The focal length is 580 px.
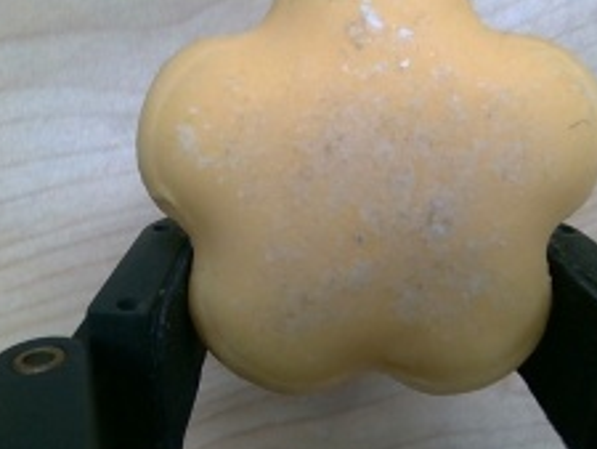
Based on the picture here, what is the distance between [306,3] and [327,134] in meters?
0.018

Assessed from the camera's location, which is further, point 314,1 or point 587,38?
point 587,38

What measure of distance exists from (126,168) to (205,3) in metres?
0.043

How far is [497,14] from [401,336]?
3.63 inches

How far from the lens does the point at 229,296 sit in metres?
0.078

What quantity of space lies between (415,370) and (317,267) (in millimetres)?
21

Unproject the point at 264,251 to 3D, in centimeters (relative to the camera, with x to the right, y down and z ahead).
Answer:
(-0.5, 0.4, 7.6)

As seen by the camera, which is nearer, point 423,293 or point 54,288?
point 423,293

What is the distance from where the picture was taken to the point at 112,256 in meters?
0.137

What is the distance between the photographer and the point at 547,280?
0.082 meters

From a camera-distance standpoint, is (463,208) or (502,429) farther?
(502,429)

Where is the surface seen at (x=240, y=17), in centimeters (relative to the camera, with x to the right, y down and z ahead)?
(-1.4, -4.8, 13.7)

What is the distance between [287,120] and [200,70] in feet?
0.045

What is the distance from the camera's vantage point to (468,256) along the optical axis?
7.7 cm

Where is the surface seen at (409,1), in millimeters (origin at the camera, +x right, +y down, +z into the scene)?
(14, -29, 75)

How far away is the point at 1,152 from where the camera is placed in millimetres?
138

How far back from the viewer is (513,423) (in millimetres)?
136

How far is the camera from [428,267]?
7.7 centimetres

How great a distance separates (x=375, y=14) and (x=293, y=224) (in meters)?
0.029

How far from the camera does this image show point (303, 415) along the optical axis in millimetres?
137

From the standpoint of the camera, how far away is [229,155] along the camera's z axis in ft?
0.246
